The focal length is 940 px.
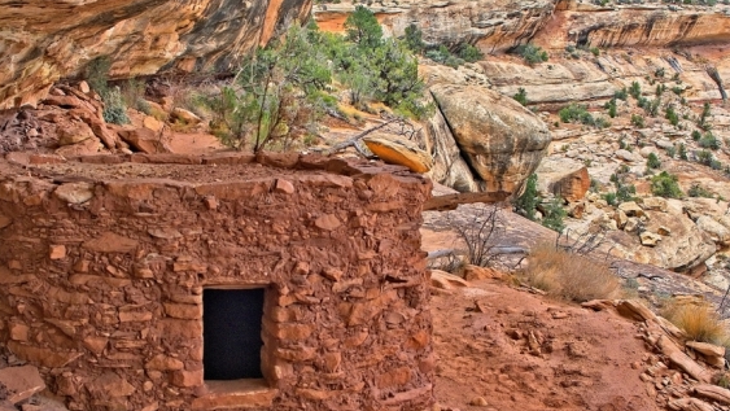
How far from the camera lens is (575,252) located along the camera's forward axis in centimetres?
1306

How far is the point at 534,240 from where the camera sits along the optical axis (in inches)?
559

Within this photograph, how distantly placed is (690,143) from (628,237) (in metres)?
12.5

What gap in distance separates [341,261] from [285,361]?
2.10 ft

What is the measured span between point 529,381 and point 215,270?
3868 mm

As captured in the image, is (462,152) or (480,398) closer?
(480,398)

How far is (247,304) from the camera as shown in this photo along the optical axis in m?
5.59

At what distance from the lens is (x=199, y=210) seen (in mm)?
5040

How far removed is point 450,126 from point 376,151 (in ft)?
19.6

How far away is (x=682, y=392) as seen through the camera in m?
8.21

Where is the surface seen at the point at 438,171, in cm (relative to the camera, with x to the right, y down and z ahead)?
(139, -64, 1792)

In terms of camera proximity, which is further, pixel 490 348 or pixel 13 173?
pixel 490 348

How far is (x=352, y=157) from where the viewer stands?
6451mm

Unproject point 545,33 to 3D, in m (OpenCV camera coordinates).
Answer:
(6.62, -6.37, 35.01)

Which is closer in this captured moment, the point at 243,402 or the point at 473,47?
the point at 243,402

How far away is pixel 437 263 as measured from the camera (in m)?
11.9

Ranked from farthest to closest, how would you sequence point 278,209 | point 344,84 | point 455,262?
point 344,84 → point 455,262 → point 278,209

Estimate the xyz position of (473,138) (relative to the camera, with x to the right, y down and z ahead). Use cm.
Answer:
(225, -140, 1967)

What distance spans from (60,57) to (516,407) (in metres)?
5.30

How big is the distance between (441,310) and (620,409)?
2.22m

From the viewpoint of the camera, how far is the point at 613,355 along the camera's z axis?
28.2ft

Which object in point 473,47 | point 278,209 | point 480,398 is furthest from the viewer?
point 473,47

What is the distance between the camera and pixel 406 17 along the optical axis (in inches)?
1276
